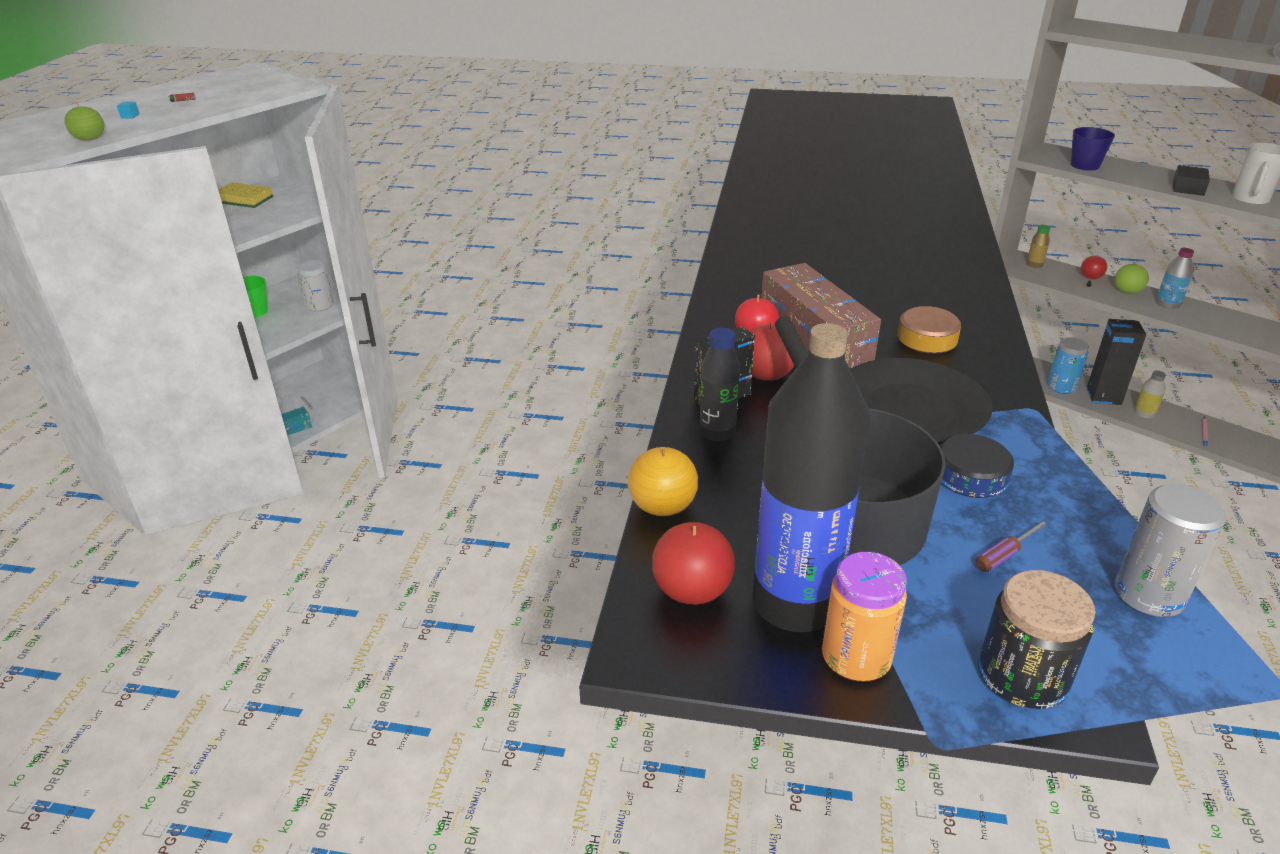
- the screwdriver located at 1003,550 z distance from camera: 983 millimetres
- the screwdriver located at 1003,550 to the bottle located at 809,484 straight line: 300 millimetres
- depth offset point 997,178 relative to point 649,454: 2774 millimetres
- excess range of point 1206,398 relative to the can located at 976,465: 1437 millimetres
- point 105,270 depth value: 1773 millimetres
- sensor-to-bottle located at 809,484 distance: 812 millimetres
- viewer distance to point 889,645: 843 millimetres
